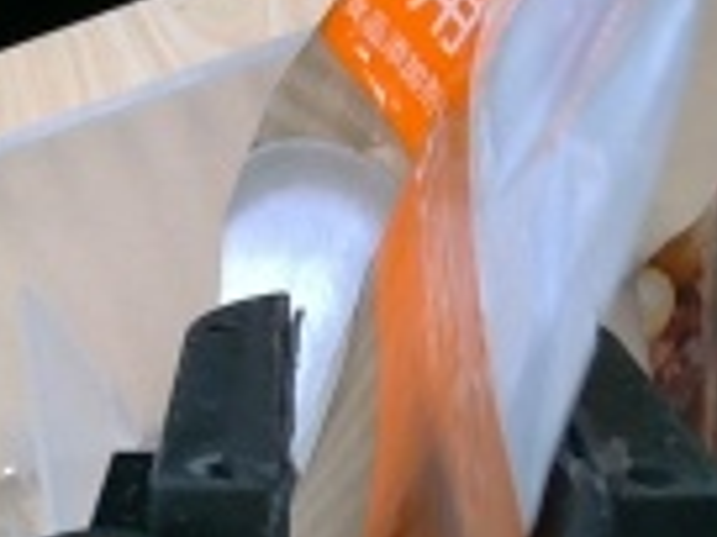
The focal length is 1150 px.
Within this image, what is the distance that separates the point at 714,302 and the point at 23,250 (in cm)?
13.9

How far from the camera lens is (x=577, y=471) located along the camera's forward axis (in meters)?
0.079

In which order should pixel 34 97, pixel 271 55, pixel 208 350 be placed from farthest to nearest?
pixel 34 97 → pixel 271 55 → pixel 208 350

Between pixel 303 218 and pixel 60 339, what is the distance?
0.297ft

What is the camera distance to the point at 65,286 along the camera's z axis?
0.246 m

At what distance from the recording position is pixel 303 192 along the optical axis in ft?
0.621

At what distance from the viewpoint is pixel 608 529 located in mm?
74

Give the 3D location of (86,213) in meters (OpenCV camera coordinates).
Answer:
(-0.057, -0.011, 0.235)

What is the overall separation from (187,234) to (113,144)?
0.029 metres

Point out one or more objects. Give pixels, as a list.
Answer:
- orange-and-white pouch [482,171]

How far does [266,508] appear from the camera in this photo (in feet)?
0.246

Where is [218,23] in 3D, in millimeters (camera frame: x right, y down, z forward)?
(-48, -82, 385)

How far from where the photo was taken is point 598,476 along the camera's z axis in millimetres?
77

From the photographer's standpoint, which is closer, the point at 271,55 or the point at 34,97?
the point at 271,55

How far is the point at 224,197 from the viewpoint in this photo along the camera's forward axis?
0.799 feet

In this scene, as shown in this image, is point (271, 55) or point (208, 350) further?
point (271, 55)

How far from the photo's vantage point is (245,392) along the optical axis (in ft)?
0.289

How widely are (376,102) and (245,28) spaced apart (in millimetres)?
211
